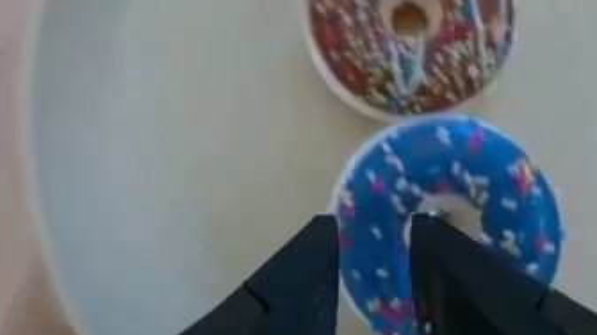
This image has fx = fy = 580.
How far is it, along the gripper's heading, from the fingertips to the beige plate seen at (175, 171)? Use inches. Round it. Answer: 2 inches
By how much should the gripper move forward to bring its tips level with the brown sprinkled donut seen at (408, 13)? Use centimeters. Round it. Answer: 3 centimeters
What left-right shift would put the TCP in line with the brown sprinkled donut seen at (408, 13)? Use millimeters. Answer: Right: 13 millimeters
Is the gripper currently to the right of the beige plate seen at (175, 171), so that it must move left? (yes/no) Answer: Yes
